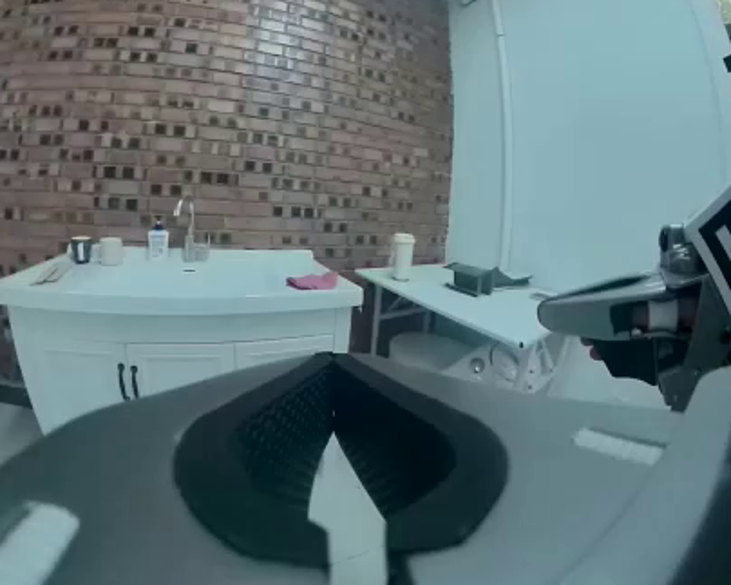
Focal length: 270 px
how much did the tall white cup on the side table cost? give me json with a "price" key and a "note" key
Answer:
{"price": null, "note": "can't tell the price from a photo"}
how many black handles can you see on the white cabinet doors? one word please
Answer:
two
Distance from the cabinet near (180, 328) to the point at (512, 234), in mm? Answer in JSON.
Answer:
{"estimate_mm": 1420}
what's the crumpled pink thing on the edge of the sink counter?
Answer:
a pink cloth
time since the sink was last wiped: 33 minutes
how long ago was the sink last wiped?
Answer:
33 minutes ago
